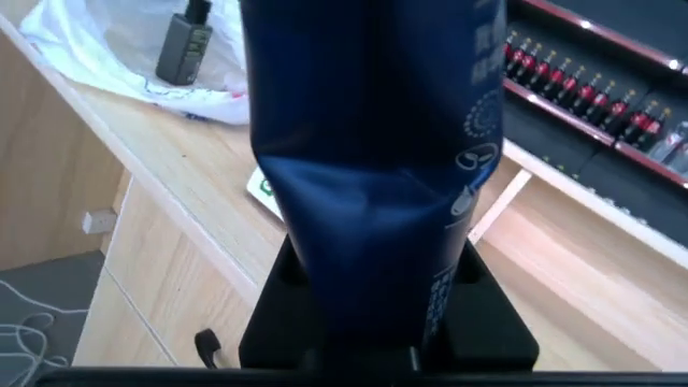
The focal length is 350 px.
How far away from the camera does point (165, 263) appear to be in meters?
0.333

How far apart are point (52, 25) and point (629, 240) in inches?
34.08

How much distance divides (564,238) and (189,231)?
581mm

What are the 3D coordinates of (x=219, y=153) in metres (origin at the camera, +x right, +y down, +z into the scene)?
(-0.155, -0.048, 0.448)

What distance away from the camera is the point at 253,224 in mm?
356

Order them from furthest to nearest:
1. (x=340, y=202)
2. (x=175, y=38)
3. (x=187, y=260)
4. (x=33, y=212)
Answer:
(x=33, y=212) > (x=175, y=38) > (x=187, y=260) > (x=340, y=202)

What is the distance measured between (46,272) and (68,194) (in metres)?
0.317

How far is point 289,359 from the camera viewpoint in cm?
6.6

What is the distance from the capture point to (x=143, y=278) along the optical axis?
1.180 feet

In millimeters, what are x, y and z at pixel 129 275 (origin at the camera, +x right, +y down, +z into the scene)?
(-227, 91, 375)

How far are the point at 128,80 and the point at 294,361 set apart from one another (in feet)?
1.684

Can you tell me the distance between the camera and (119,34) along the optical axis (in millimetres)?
567

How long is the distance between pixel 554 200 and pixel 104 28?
0.768m

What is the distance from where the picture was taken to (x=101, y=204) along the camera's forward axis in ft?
4.005

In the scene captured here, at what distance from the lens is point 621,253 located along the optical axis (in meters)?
0.549

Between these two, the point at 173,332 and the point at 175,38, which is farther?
the point at 175,38

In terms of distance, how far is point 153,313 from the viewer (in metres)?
0.357

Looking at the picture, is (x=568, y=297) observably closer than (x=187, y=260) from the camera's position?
No

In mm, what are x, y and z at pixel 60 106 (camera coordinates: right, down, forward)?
(-782, -233, 974)

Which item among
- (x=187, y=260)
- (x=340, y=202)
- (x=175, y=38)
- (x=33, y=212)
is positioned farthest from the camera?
(x=33, y=212)

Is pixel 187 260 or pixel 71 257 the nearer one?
pixel 187 260

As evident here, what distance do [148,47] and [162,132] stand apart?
27.7cm

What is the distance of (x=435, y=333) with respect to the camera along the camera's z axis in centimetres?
7.2
